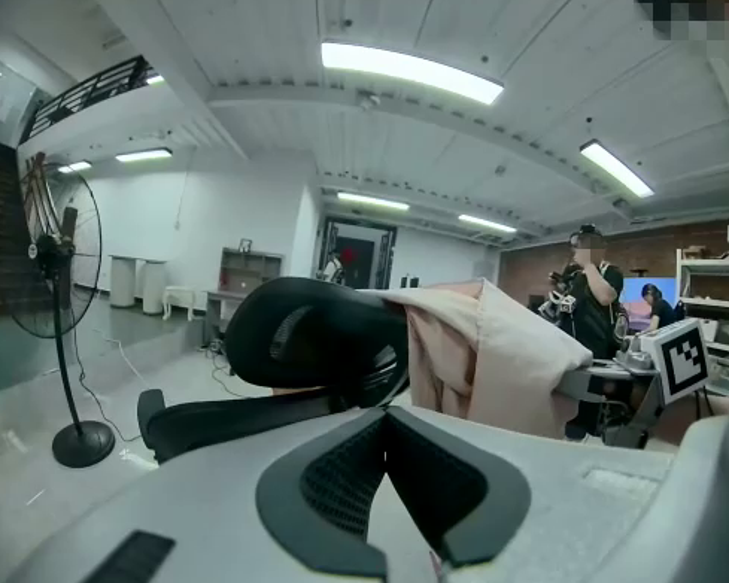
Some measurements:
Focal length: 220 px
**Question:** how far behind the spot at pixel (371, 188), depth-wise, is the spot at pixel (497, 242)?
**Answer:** 81 centimetres

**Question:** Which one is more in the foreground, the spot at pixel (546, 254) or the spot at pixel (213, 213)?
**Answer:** the spot at pixel (213, 213)

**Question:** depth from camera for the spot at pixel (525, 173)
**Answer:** 245 centimetres

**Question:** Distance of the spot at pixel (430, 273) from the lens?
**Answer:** 508 centimetres

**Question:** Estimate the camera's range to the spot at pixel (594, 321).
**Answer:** 101 centimetres

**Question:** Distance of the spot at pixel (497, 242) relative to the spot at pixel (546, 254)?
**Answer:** 117 centimetres

